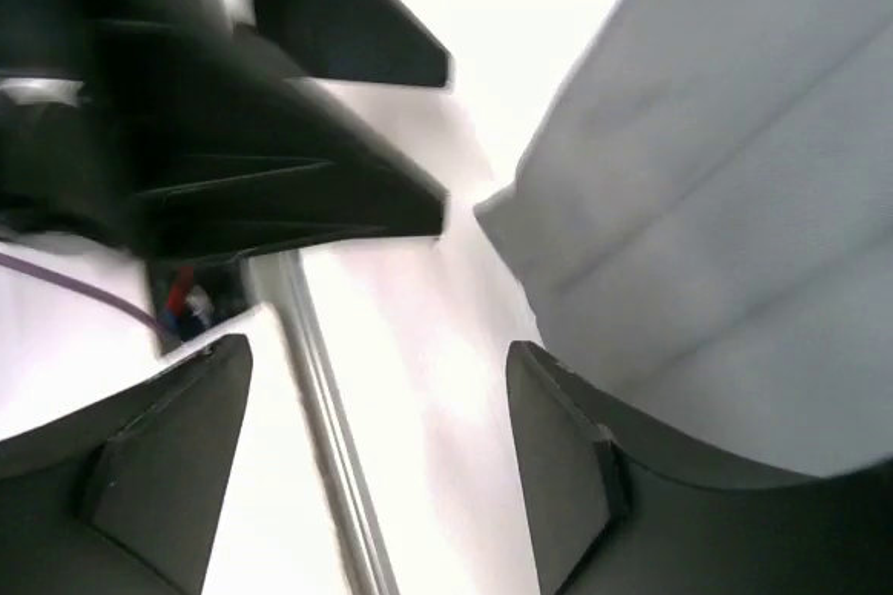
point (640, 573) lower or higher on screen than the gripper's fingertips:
lower
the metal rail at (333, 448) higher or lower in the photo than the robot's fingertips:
lower
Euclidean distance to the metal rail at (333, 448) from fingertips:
24 cm
